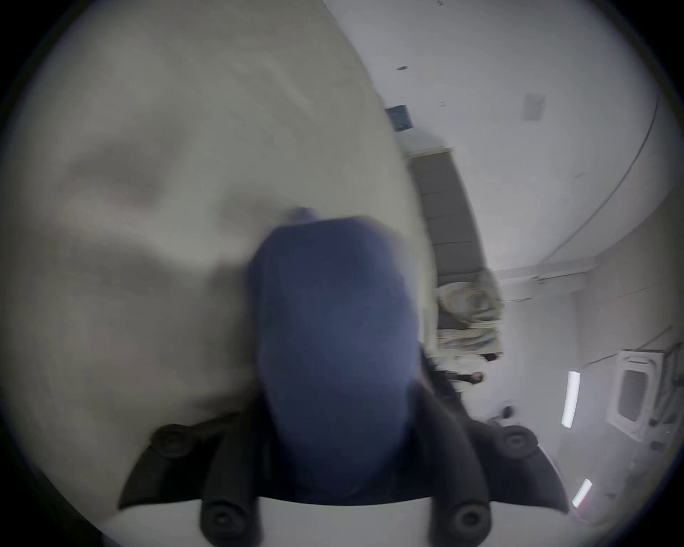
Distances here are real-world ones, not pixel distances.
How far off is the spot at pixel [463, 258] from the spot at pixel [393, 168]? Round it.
59 centimeters.
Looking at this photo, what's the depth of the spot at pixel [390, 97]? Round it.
78 centimeters.
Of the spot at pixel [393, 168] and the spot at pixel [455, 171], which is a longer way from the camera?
The spot at pixel [455, 171].
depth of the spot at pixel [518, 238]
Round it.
216 centimeters.
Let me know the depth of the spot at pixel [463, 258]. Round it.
83 centimeters.
